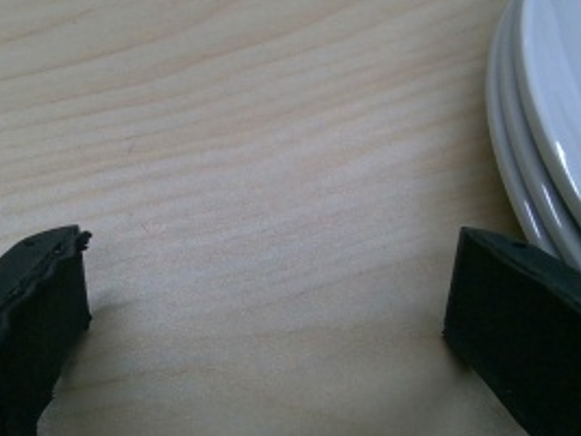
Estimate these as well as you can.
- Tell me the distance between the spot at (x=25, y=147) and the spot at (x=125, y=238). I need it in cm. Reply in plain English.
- Going straight from the spot at (x=25, y=147) to the spot at (x=125, y=238) covers 4.0 centimetres.
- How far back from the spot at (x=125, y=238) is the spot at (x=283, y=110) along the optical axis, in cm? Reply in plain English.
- The range offset of the spot at (x=283, y=110) beyond the spot at (x=125, y=238) is 2.8 centimetres.
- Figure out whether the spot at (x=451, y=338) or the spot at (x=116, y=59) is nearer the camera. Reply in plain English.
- Measured from the camera, the closer of the spot at (x=116, y=59) and the spot at (x=451, y=338) is the spot at (x=451, y=338).
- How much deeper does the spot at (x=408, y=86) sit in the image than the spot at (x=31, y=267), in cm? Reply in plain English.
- The extra depth of the spot at (x=408, y=86) over the spot at (x=31, y=267) is 7.6 centimetres.
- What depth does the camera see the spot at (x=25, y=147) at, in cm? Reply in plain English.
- In camera coordinates, the spot at (x=25, y=147) has a depth of 11.7 centimetres.
